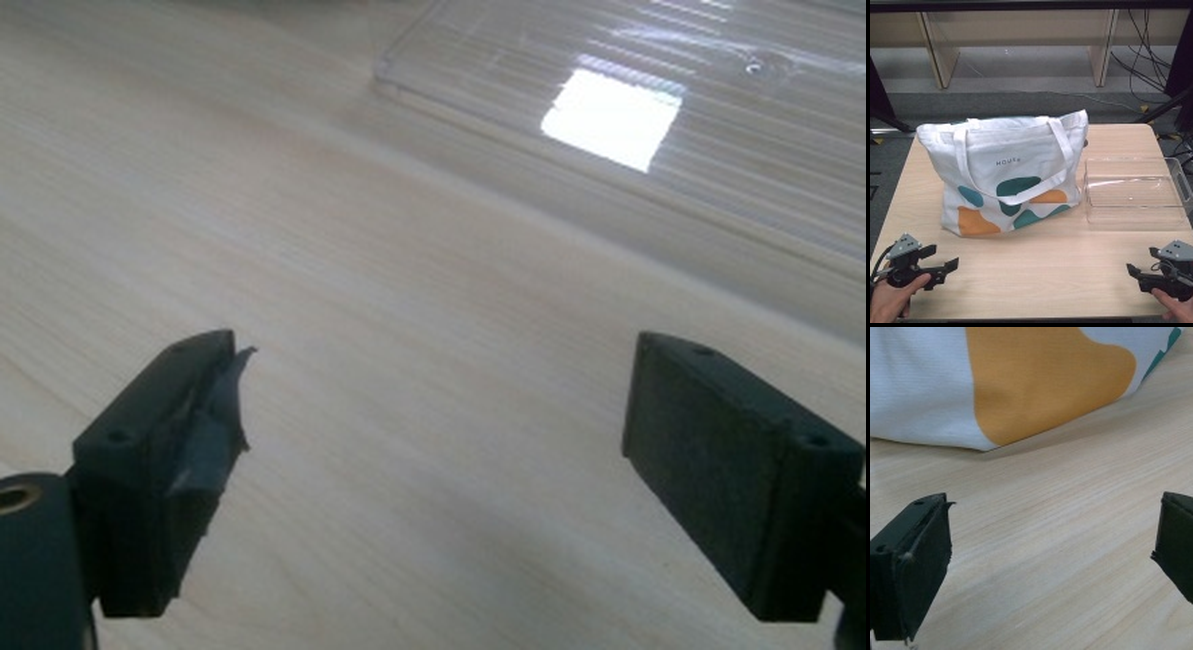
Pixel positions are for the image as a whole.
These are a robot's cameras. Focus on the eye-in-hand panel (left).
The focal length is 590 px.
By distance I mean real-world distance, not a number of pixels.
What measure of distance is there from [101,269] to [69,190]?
0.135 ft

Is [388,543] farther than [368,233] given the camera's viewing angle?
No

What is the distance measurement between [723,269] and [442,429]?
96mm

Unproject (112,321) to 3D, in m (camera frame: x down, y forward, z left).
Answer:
(-0.001, 0.168, 0.096)

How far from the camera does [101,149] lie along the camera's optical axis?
20.6 cm

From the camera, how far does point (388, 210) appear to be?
0.625 ft

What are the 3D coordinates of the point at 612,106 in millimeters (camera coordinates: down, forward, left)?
(-78, 216, -63)

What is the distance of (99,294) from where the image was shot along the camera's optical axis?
0.568 feet

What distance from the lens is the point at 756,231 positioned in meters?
0.186

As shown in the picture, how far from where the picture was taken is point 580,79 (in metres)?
0.224

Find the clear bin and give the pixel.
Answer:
[753, 122]

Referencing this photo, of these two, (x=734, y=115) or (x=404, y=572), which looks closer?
(x=404, y=572)

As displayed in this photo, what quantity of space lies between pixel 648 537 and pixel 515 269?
0.263 ft

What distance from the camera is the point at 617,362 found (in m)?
0.163

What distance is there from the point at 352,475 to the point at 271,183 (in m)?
0.106

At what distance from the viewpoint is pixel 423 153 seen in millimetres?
204

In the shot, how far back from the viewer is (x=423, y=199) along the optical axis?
193 mm

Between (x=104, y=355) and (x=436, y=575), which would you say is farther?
(x=104, y=355)
